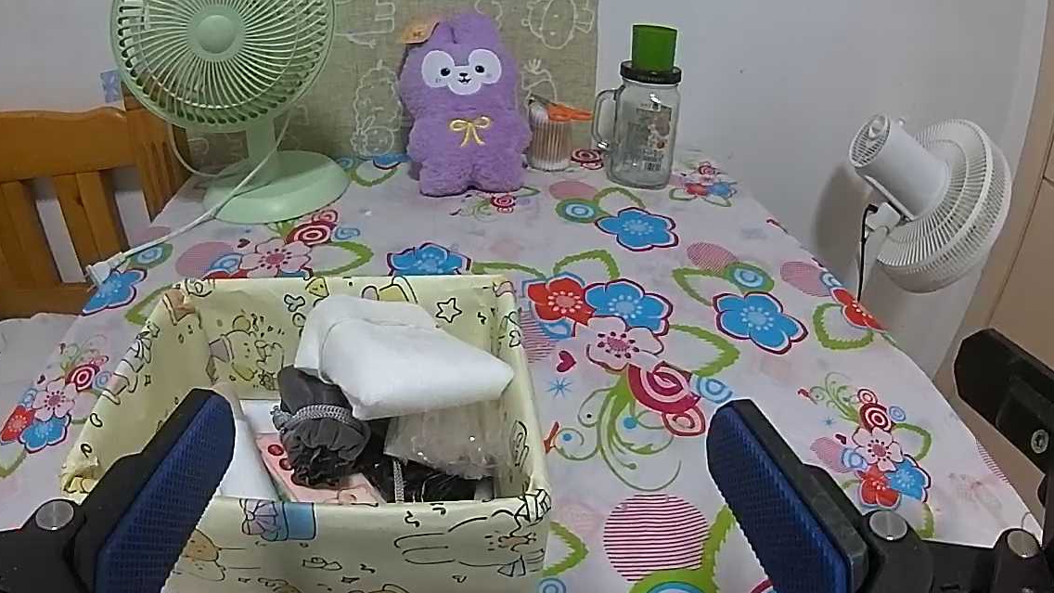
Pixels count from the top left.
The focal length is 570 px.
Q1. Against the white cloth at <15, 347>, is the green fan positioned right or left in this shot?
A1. right

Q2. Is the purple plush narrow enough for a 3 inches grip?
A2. no

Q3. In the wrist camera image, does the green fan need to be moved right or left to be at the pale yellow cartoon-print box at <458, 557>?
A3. right

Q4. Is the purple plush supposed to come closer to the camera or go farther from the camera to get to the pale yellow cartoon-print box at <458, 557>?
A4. closer

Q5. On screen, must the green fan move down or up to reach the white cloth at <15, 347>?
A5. down

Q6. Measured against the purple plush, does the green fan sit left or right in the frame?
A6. left

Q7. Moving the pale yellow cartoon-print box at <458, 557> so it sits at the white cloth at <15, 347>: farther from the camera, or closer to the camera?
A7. farther

